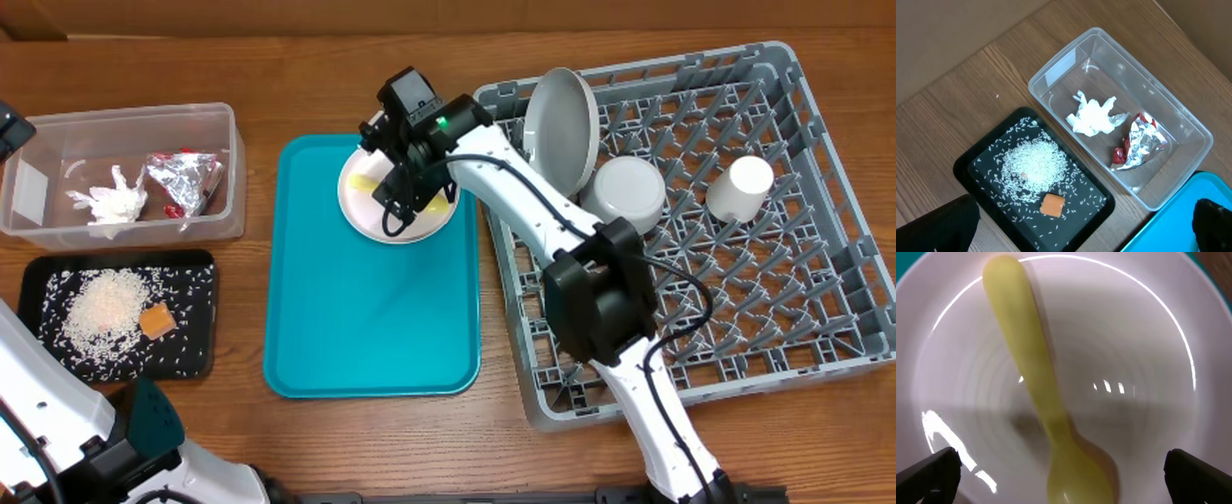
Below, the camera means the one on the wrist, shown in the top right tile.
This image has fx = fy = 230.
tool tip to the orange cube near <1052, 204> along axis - 25.1 centimeters.
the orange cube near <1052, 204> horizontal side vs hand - Left.
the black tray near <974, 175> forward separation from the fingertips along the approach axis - 28.8 centimeters.
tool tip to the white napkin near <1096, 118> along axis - 34.8 centimeters.
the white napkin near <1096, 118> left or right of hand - Right.
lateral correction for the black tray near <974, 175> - Left.
